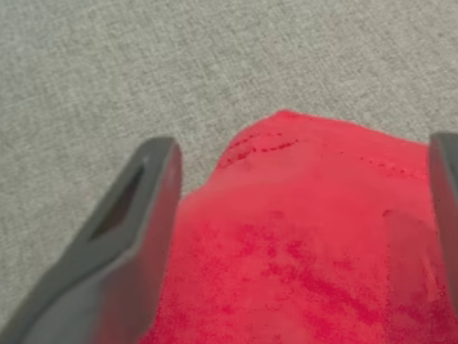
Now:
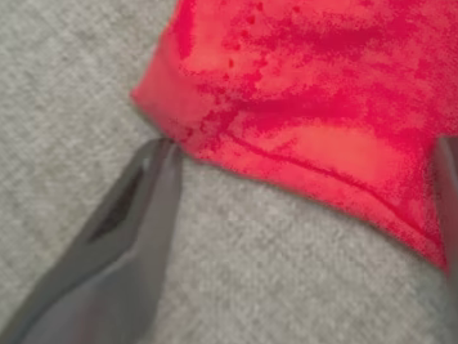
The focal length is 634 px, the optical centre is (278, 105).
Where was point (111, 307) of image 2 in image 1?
on the gripper
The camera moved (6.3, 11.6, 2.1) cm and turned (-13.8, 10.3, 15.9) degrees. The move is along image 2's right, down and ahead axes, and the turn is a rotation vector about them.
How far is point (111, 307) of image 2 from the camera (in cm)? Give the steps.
Same point in image 1: it moves with the camera, so can't triangulate
Depth ≈ 7.5 cm
